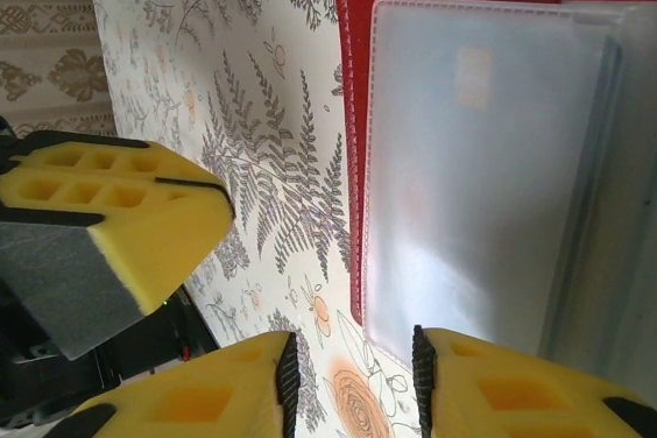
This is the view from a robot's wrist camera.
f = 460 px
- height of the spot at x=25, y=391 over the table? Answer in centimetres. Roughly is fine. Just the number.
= 13
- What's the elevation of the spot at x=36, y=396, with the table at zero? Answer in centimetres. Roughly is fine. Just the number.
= 12
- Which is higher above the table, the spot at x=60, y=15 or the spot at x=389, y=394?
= spot at x=60, y=15
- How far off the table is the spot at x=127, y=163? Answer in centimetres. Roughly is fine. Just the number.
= 6
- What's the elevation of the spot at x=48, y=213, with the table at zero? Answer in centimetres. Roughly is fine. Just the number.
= 8
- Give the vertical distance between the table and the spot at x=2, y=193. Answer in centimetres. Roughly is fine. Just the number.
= 9
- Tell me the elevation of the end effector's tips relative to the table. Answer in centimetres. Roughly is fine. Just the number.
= 3
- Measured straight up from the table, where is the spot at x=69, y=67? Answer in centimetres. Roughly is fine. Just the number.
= 3
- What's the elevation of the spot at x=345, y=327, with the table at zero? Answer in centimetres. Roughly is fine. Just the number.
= 0
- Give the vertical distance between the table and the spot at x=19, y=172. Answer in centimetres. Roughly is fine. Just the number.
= 9
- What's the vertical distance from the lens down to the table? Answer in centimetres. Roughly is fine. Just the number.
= 8
